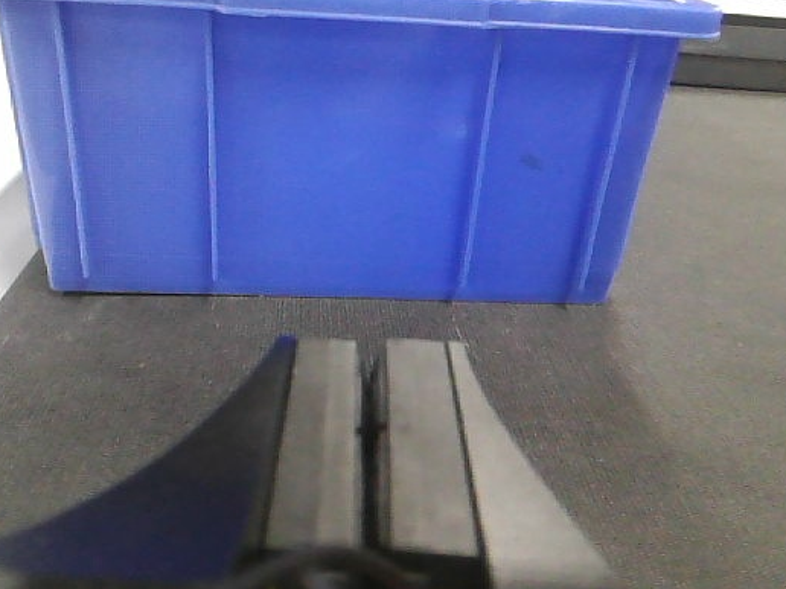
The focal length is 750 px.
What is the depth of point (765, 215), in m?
0.597
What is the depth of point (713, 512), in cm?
29.5
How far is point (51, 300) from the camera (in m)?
0.409
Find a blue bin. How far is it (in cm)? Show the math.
Location: (267, 107)
Edges: (14, 100), (658, 115)
Size in pixels = √((658 - 14)² + (115 - 100)²) = 644 px
Actual size ≈ 31.9 cm
Depth = focal length × actual size / size in pixels = 750 × 31.9 / 644 = 37.2 cm
